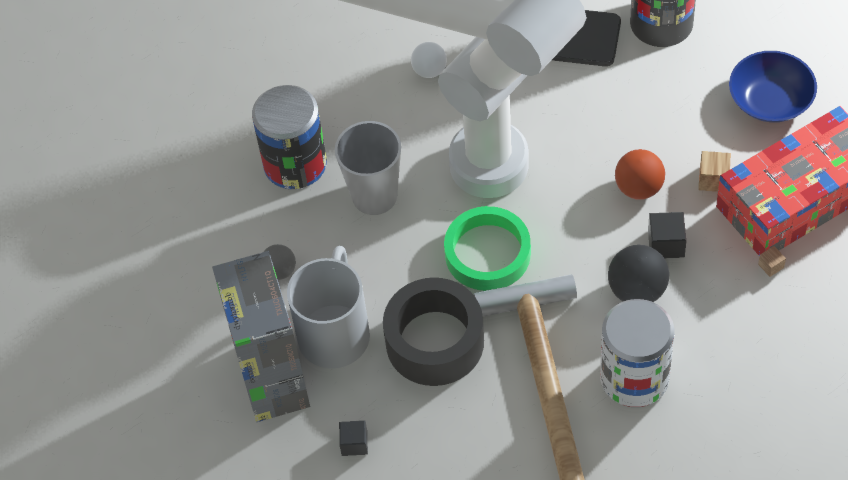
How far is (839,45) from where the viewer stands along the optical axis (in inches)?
91.09

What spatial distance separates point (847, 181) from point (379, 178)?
0.51 m

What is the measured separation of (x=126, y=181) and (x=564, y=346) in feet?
1.81

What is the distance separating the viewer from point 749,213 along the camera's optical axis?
6.993 ft

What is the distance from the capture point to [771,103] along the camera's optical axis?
2270mm

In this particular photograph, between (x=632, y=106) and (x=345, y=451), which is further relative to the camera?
(x=632, y=106)

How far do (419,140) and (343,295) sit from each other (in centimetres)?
23.9

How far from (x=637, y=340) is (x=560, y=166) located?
31.8 cm

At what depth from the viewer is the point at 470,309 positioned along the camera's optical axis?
6.879ft

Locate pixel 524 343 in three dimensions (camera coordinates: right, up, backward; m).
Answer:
(0.109, -0.113, -2.126)

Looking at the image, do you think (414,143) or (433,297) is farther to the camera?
(414,143)

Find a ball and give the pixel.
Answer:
(638,274)

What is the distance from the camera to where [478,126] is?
2.14 metres

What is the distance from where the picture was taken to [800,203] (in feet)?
6.97

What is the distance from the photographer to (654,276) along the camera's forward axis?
209.4 cm

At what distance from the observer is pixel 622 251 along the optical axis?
2115 millimetres

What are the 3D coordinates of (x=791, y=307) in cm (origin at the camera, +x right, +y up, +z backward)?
(40.1, -7.4, -213.1)
